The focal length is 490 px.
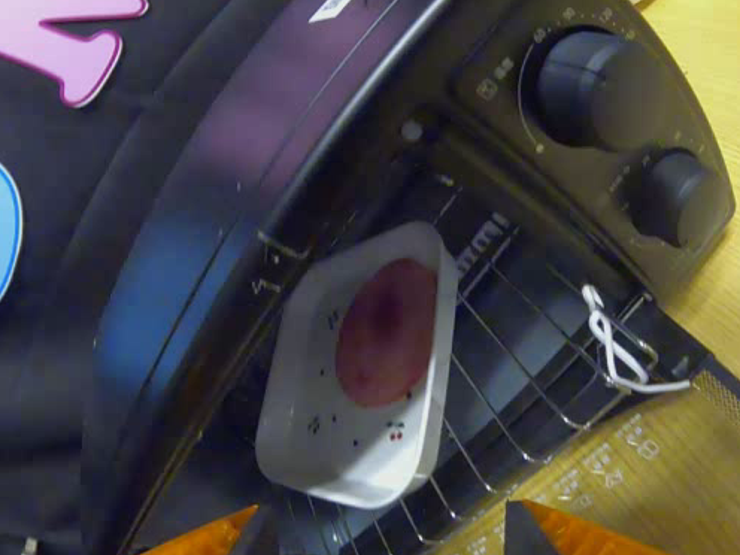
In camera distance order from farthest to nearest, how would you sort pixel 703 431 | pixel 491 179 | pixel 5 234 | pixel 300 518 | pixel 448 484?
pixel 5 234 > pixel 300 518 > pixel 448 484 > pixel 703 431 > pixel 491 179

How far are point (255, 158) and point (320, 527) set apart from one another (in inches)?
9.86

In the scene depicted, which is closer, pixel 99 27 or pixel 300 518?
pixel 300 518

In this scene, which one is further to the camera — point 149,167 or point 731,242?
point 149,167

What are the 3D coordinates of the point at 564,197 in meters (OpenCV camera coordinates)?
(0.057, -0.028, 0.136)

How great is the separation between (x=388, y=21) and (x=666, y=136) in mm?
95

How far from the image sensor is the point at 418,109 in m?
0.11

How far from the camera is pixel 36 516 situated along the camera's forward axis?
21.23 inches

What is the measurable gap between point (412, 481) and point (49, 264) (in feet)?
2.20

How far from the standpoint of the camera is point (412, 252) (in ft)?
0.81

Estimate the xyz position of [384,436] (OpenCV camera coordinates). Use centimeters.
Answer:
(0.6, 8.2, 20.9)

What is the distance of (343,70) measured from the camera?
4.61 inches

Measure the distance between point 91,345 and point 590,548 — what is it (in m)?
0.79

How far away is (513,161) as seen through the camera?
125 mm

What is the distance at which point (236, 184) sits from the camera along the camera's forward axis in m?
0.15

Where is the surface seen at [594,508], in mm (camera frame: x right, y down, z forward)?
(109, 127, 194)

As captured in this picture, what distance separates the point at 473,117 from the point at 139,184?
0.63 m

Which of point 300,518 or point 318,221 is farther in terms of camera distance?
point 300,518

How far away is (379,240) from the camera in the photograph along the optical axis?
10.69 inches

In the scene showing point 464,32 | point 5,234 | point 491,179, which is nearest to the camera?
point 464,32

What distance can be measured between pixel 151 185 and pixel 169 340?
0.58 meters

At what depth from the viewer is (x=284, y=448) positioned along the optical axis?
0.833 ft

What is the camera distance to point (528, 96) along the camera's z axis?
0.11m
